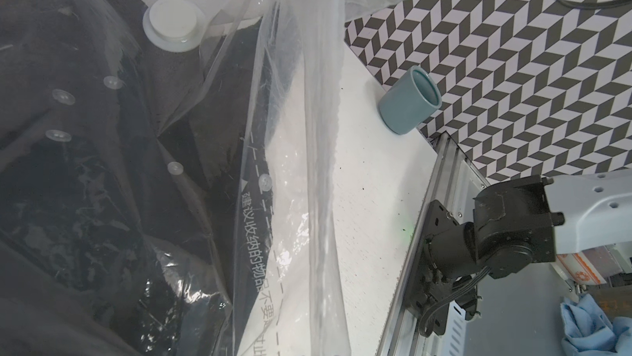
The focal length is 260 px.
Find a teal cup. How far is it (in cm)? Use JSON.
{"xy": [407, 102], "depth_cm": 41.5}
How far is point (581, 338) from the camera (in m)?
0.47
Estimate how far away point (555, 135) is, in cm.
49.9
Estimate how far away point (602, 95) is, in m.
0.44
